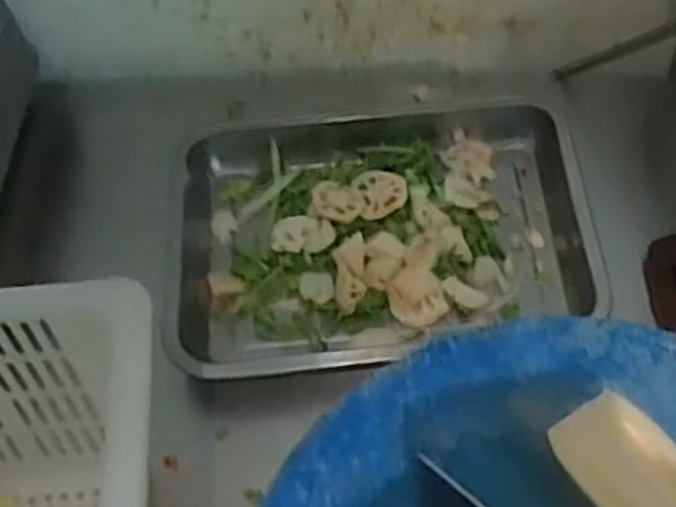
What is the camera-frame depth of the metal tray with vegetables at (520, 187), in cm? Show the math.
Edge pixels: (166, 306), (602, 259)
True size parallel to the image plane ~ 37.0 cm
Apparent size = sqrt((602 - 166)**2 + (306 - 259)**2) = 439 px
Focal length ~ 890 px
Depth = focal length * true size / apparent size = 890 * 37.0 / 439 = 75.0 cm
